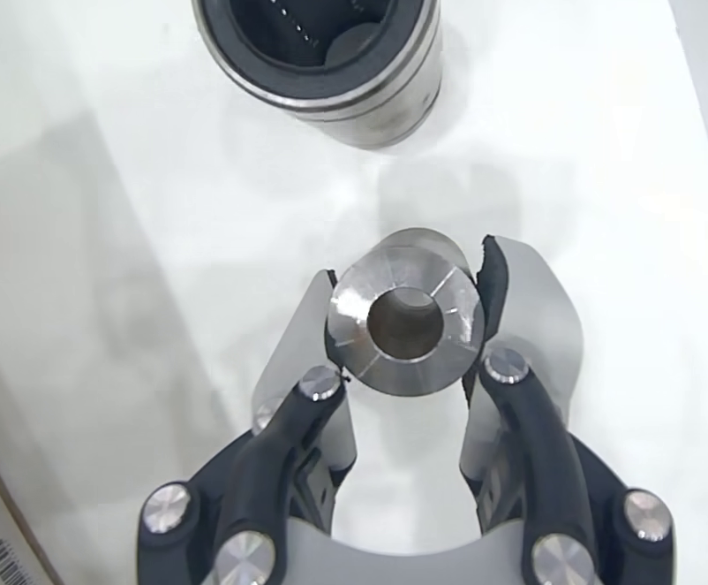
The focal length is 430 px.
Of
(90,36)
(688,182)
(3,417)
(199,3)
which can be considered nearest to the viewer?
(199,3)

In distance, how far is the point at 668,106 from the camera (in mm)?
123

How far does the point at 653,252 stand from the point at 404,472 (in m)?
0.133

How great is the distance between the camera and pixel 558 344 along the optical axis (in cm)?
8.5

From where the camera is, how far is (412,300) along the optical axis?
0.095m

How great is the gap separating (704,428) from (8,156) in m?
0.308

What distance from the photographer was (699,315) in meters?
0.137

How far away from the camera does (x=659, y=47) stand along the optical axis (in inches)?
4.72

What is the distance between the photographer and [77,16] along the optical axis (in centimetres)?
16.8

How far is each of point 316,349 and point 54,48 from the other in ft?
0.566

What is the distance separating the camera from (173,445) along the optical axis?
0.203m

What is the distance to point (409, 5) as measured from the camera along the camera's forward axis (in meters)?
0.077

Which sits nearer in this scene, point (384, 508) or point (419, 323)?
point (419, 323)

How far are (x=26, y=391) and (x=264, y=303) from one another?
5.10 inches

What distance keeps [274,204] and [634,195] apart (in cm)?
13.3

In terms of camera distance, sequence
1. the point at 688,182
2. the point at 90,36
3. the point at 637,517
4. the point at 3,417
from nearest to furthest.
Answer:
1. the point at 637,517
2. the point at 688,182
3. the point at 90,36
4. the point at 3,417

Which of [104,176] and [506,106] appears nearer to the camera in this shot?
[506,106]

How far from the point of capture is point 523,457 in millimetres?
70

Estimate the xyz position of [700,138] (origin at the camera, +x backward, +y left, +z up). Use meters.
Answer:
(-0.123, -0.118, 0.053)

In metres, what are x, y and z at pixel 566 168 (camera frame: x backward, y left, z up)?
(-0.137, -0.073, 0.044)

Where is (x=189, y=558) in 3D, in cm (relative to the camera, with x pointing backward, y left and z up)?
(-7.2, 2.7, -4.3)

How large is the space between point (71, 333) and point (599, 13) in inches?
9.69

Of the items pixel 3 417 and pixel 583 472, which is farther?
pixel 3 417
